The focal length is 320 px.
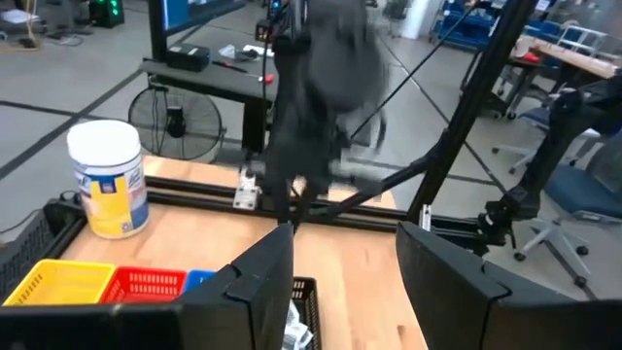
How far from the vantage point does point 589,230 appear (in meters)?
2.423

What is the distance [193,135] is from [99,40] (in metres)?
2.948

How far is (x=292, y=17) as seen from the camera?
31.0 centimetres

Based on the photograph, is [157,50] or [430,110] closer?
[157,50]

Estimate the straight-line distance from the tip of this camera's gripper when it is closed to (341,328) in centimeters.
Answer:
52.2

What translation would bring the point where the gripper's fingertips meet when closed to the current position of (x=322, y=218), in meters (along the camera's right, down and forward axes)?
(0.011, 0.079, 0.660)

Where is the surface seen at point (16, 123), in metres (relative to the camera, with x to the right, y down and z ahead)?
(-2.097, -0.381, 2.197)

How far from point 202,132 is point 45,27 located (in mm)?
2988

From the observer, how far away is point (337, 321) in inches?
22.59

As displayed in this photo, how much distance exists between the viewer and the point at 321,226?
770 mm

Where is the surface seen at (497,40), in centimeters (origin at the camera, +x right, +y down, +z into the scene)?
(31.9, -23.9, 54.1)

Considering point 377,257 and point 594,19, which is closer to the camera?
point 377,257

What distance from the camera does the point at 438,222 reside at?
0.839m

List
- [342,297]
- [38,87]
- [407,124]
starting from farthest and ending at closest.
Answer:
1. [407,124]
2. [38,87]
3. [342,297]

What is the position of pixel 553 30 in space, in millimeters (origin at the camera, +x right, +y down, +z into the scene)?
(2847, -1748, 3692)

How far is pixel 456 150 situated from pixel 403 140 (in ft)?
8.384

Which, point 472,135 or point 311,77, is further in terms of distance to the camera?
point 472,135

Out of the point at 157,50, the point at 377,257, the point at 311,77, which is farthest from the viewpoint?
the point at 157,50

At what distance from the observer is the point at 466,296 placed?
6.5cm

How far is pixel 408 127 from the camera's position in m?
3.397

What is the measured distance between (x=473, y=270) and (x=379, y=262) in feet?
2.209

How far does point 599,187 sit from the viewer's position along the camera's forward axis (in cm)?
196.3

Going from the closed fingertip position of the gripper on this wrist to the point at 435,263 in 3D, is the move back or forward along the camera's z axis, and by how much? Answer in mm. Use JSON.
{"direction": "back", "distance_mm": 33}

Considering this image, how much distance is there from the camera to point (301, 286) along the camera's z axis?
57.2 centimetres

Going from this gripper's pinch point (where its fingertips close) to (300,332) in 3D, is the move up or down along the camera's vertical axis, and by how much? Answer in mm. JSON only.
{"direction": "down", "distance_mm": 232}

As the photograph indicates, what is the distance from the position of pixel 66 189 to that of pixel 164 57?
1340 mm

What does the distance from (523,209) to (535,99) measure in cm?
403.0
